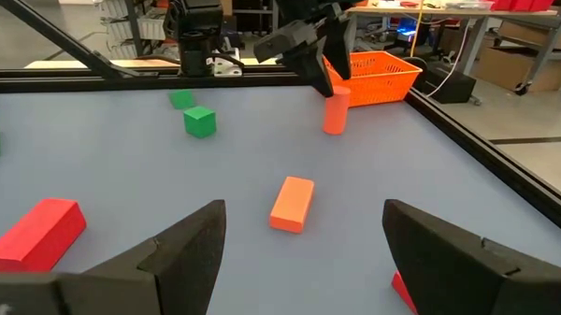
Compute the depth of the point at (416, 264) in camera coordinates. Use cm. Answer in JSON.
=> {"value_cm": 9}
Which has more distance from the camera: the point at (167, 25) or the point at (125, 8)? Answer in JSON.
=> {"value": "point at (125, 8)"}
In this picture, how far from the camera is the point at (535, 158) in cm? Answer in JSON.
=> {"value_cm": 200}
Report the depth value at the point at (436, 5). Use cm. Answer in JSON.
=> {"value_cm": 219}
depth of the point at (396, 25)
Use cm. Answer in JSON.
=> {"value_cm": 363}
